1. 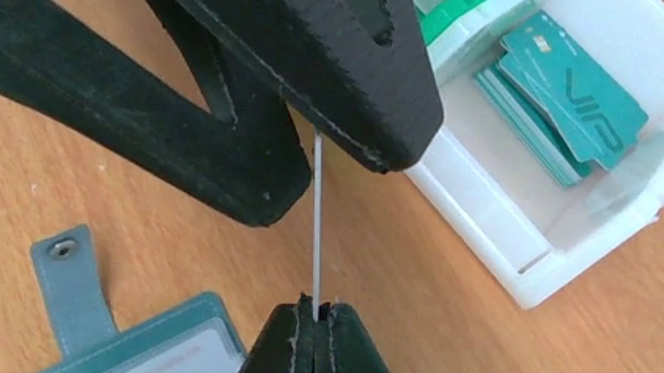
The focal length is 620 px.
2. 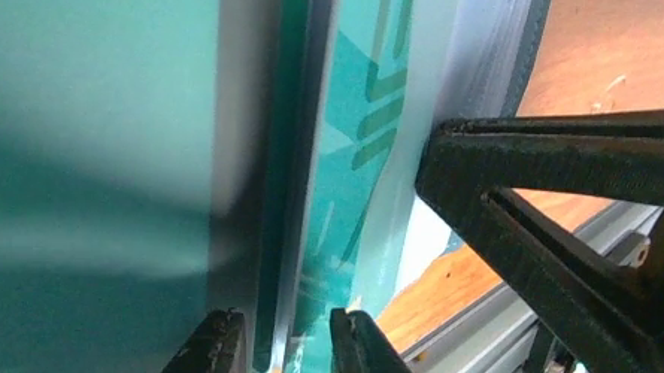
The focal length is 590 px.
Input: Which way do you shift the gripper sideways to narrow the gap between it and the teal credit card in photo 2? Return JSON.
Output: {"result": "left"}
